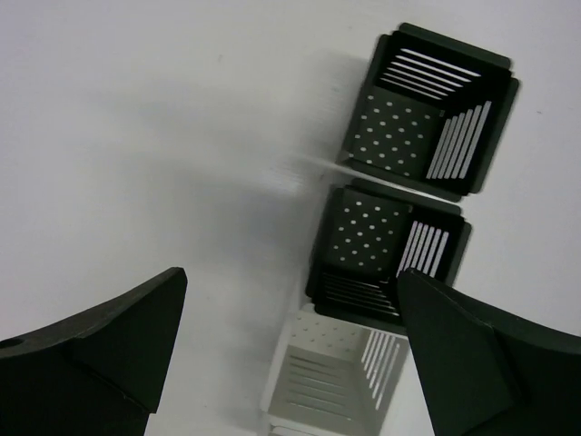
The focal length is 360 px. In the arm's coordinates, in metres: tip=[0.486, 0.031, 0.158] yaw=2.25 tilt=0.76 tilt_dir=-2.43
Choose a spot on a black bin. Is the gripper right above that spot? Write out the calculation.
Black bin: pixel (434, 102)
Going straight down, the gripper lands at: (298, 229)
Offset right in the image ≈ 0.112 m
Offset up in the image ≈ 0.106 m
Image right, in the arm's axes = (cos(yaw), sin(yaw)) = (cos(2.25), sin(2.25)) = (-0.628, 0.778)
Image up, in the arm's axes = (-sin(yaw), cos(yaw)) = (-0.778, -0.628)
Move = offset right · image right + offset up · image up = 0.112 · (-0.628, 0.778) + 0.106 · (-0.778, -0.628) = (-0.153, 0.021) m
Goal = tip + move = (0.486, 0.031) + (-0.153, 0.021) = (0.333, 0.052) m
Length of the move = √((-0.153)² + 0.021²) = 0.154 m
Lined up (within 0.02 m)? 0.154 ≥ 0.02, so no
